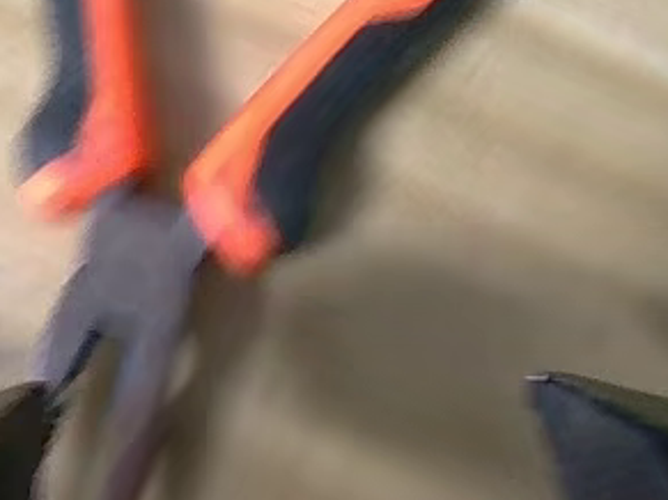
What's the z-distance of pixel (554, 58) from the camera? Reply in plain English.
Answer: Close to 149 mm.
I need the actual distance from pixel (554, 58) to pixel (618, 251), not the on-screen one. Reply in plain English.
Answer: 31 mm or so.
Pixel (258, 404) is how far from the camera? Reply in plain English.
Answer: Its depth is about 138 mm.
How much distance separates the camera from pixel (412, 274)? Reply in plain English.
Answer: 143 mm from the camera.
